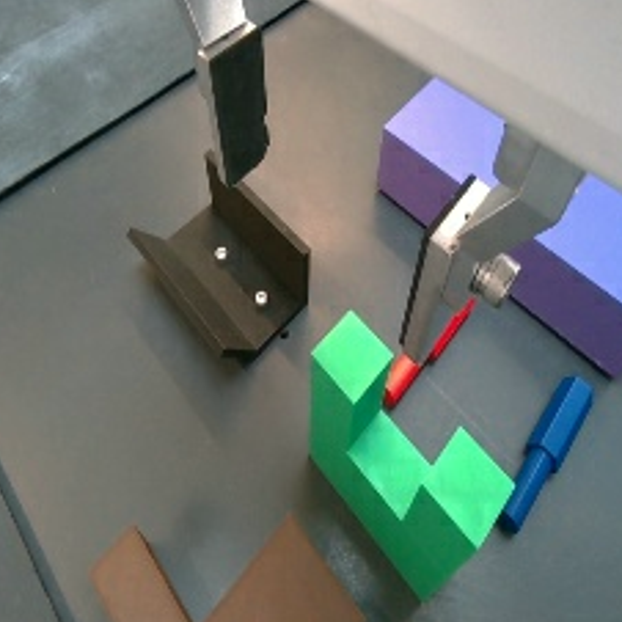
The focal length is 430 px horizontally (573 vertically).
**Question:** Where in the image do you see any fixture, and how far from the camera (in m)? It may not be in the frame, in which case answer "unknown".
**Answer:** (227,276), 0.36 meters

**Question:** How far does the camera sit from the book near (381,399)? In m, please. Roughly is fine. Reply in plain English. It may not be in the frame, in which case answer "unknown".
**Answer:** unknown

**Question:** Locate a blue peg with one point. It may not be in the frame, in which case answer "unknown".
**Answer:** (543,452)

